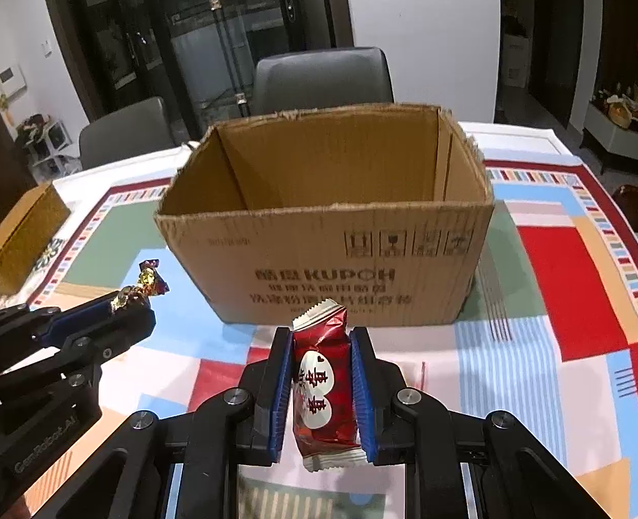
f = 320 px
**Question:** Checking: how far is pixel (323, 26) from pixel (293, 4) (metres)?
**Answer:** Roughly 0.159 meters.

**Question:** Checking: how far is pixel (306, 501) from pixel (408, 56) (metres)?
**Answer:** Roughly 1.306 meters.

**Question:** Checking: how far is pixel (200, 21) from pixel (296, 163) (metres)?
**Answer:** Roughly 1.332 meters.

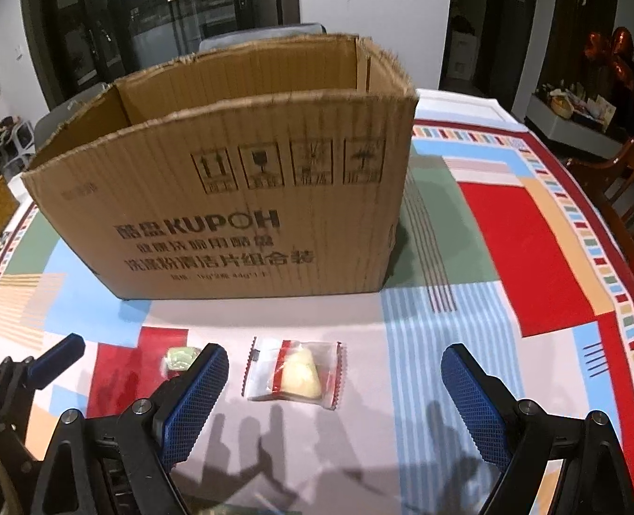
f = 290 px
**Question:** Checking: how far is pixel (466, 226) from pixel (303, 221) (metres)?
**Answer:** Roughly 0.178 meters.

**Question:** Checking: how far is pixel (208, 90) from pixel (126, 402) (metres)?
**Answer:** Roughly 0.259 meters.

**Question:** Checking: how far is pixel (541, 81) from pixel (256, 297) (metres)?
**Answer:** Roughly 2.472 meters.

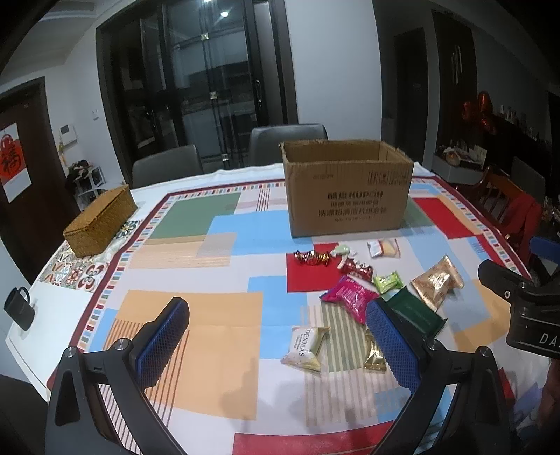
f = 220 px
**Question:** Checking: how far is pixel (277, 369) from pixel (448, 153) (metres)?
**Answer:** Roughly 2.523 meters.

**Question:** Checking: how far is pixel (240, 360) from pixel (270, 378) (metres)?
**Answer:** Roughly 0.045 meters.

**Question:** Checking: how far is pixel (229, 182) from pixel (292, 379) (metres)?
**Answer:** Roughly 0.601 meters.

